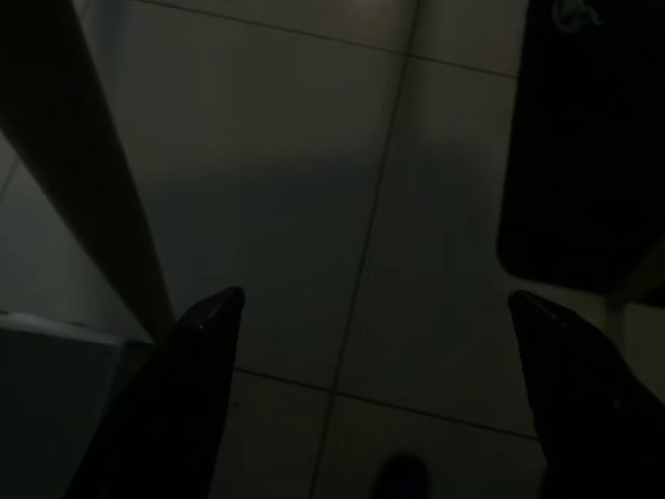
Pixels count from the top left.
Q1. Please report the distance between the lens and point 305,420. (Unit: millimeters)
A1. Seen from the camera, point 305,420 lies at a depth of 653 mm.

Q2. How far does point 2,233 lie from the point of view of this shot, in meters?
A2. The camera sees point 2,233 at a depth of 0.726 m.

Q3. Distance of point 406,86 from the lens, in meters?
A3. The range from the camera to point 406,86 is 0.813 m.

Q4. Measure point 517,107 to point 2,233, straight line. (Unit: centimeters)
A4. The direct distance between point 517,107 and point 2,233 works out to 86.6 cm.

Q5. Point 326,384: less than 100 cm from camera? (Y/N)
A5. Y

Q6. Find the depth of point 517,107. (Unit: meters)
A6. In camera coordinates, point 517,107 has a depth of 0.797 m.

